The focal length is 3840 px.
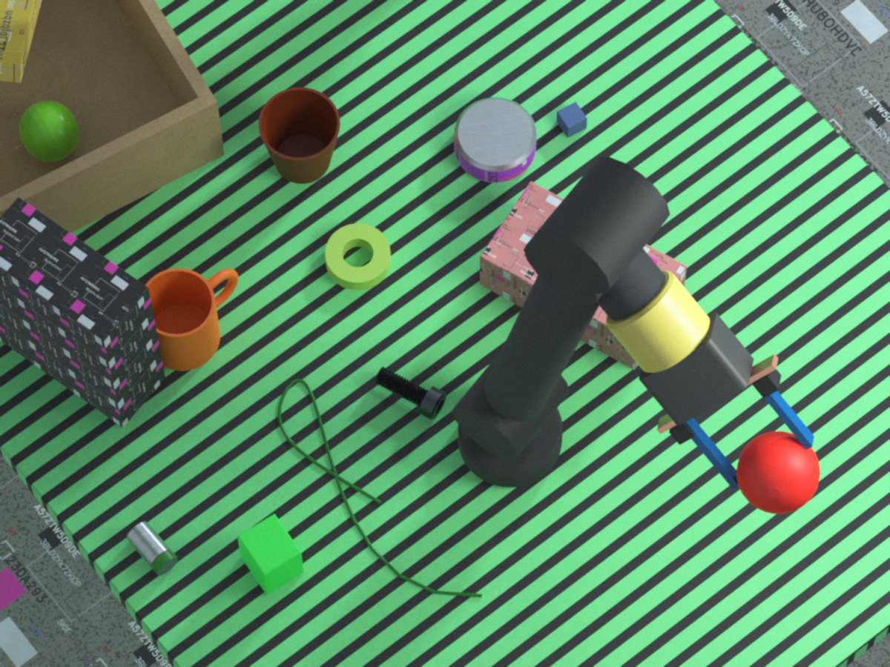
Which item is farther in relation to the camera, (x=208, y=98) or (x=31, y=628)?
(x=31, y=628)

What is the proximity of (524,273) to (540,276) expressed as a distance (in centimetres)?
48.2

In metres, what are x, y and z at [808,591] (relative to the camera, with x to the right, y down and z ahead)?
(0.357, 0.254, 3.781)

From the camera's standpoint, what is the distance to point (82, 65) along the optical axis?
13.184ft

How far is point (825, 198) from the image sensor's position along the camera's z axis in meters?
3.954

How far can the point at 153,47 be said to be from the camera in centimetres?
397.3

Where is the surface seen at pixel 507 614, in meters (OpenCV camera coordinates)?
(0.062, 0.277, 3.773)

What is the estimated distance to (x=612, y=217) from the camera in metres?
3.219

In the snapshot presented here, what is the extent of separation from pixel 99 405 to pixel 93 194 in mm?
220

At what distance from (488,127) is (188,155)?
31.0cm

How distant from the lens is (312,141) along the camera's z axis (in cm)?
397.9

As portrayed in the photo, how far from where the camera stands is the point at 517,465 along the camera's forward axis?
379.9 cm

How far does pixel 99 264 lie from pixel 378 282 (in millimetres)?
352

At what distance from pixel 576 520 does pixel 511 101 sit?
455 millimetres

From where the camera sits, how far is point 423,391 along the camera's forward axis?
3.845m

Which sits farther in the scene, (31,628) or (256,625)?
(31,628)

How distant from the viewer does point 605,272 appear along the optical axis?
321.7 centimetres

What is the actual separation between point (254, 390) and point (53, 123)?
34.6 centimetres

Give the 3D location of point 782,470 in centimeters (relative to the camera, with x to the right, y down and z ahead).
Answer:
(29.8, 12.1, 339.0)

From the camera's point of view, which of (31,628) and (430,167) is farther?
(31,628)

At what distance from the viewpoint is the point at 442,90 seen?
13.146 feet
